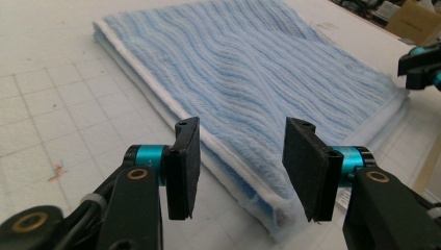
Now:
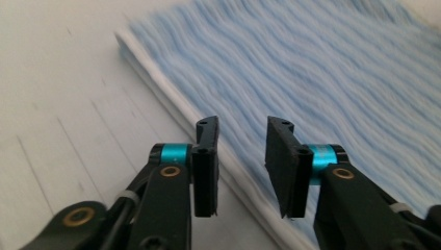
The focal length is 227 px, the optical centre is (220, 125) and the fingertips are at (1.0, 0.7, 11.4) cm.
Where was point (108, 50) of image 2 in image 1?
[86, 33]
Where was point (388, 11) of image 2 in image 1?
[301, 31]
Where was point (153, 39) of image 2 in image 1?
[120, 26]
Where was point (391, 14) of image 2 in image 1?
[303, 33]
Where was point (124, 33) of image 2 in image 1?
[99, 23]
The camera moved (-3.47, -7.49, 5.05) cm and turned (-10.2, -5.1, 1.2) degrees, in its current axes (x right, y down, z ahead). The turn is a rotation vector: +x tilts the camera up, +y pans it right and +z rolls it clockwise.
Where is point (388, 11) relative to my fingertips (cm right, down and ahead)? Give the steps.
Same point in image 1: (301, 31)
Lens distortion: small
Corrected for the turn = (301, 31) rotated by (10.2, 5.1, -1.2) degrees = (332, -28)
Shift in x = 332 - 388 = -56 px
Pixels from centre = 332 - 220 = 112 px
Depth = (focal length × move right - pixels from centre × move ahead) / shift = (227 × (-3.47) - 112 × 5.05) / (-56) = (-787.69 - 565.6) / (-56) = -1353.29 / (-56) = 24.2 cm
Right of the camera ≈ 18.2 cm
Down from the camera ≈ -12.3 cm
Offset = (right, down, depth) - fingertips = (18.2, -12.3, 24.2) - (1.0, 0.7, 11.4) = (17.2, -13.0, 12.8) cm
Is that point where the fingertips would close? no
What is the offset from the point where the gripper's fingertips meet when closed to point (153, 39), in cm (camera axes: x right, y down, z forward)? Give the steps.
Same point in image 1: (120, 26)
Lens distortion: small
Corrected for the turn = (120, 26) rotated by (10.2, 5.1, -1.2) degrees = (132, -20)
Shift in y = -20 - 39 = -59 px
Pixels from centre = -20 - 125 = -145 px
Depth = (focal length × move down - pixels from centre × move ahead) / shift = (227 × (-7.49) - (-145) × 5.05) / (-59) = (-1700.23 - (-732.25)) / (-59) = -967.98 / (-59) = 16.4 cm
Right of the camera = (x - centre x) × depth / focal length = (153 - 220) × 16.4 / 227 = -4.8 cm
Down from the camera = (y - centre y) × depth / focal length = (39 - 125) × 16.4 / 227 = -6.2 cm
Offset = (right, down, depth) - fingertips = (-4.8, -6.2, 16.4) - (1.0, 0.7, 11.4) = (-5.8, -6.9, 5.0) cm
Is that point where the fingertips would close? no
